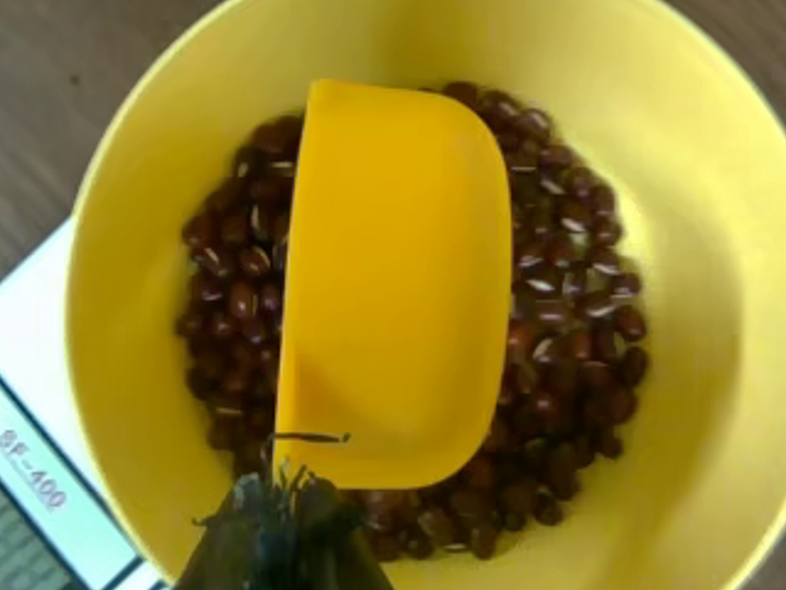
Determine whether the yellow scoop seen at 401,222 is narrower than 45 mm. Yes or no?
Yes.
How much does the yellow scoop seen at 401,222 measure along its longest side in mm?
59
Seen from the camera, which is farther off, the pale-yellow bowl seen at 411,13 or the yellow scoop seen at 401,222?
pale-yellow bowl
